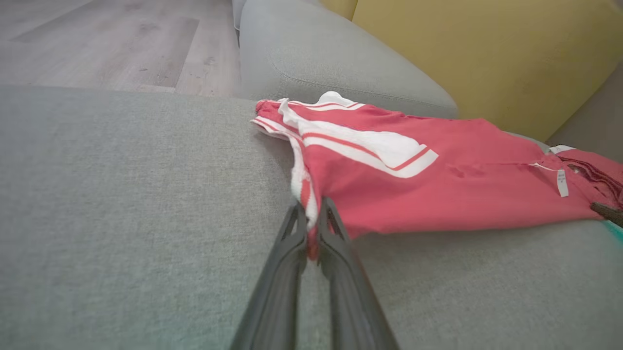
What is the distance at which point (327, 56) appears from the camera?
1.840ft

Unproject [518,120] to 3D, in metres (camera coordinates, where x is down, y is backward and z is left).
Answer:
(-0.176, -0.622, -0.562)

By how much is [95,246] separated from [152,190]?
4.3cm

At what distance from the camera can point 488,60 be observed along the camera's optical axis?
0.627 m

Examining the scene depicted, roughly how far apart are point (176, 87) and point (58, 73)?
422mm

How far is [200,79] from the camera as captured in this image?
3.511 feet

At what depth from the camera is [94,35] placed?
3.730 feet

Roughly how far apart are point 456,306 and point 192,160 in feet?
0.664

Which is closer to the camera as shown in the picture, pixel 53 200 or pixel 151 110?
pixel 53 200

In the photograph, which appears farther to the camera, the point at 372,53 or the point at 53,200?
the point at 372,53

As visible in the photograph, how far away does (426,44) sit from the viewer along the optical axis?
0.830 meters

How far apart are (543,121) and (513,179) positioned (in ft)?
2.005

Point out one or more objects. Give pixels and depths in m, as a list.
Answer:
- grey armrest (330, 63): 0.537 m
- yellow cushion (487, 53): 0.630 m
- garment (437, 189): 0.194 m

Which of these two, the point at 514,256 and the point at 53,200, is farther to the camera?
the point at 514,256

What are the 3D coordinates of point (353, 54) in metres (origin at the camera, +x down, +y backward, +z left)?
(-0.338, -0.608, -0.108)

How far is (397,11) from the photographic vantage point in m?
0.975

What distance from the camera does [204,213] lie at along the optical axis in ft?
0.472

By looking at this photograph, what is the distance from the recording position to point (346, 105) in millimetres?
292
